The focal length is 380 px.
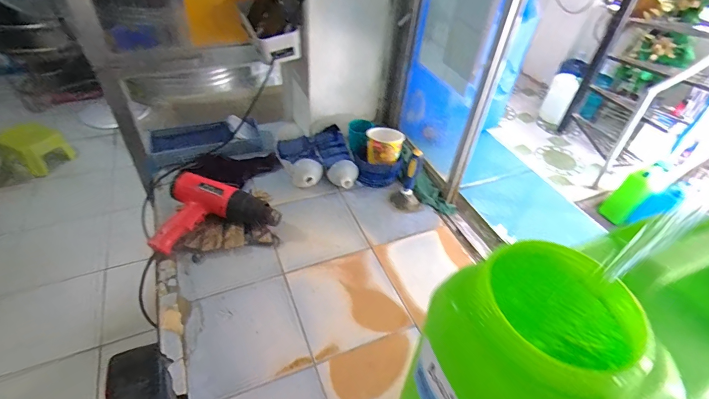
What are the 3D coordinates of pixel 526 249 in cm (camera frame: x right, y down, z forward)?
(14.3, 4.2, 31.3)

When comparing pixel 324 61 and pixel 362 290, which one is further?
pixel 324 61

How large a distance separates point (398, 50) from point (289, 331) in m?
0.730

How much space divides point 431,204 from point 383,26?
46.8 centimetres

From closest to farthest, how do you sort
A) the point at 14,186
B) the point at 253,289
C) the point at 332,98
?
the point at 253,289, the point at 332,98, the point at 14,186

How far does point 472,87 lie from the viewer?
0.774m

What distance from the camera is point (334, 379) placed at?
656mm

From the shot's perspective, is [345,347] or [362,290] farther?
[362,290]

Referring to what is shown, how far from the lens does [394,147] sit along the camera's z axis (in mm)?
945

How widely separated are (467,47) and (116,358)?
5.422ft

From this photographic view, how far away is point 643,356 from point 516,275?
96 mm

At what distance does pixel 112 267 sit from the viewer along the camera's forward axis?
1.801m

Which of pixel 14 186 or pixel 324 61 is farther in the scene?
pixel 14 186

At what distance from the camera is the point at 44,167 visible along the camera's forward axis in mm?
2189

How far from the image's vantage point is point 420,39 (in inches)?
36.27

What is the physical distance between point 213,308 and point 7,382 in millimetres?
1267

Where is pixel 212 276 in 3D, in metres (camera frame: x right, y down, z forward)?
(-0.289, 0.156, 0.767)

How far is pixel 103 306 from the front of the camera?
5.657 feet

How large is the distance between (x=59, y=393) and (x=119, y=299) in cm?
45.1

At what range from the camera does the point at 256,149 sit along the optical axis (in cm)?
109.4

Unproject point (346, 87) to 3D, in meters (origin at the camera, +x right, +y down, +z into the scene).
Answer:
(-0.021, -0.312, 1.038)

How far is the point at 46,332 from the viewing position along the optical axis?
165.9 cm

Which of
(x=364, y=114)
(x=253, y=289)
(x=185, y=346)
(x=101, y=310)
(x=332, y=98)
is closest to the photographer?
(x=185, y=346)
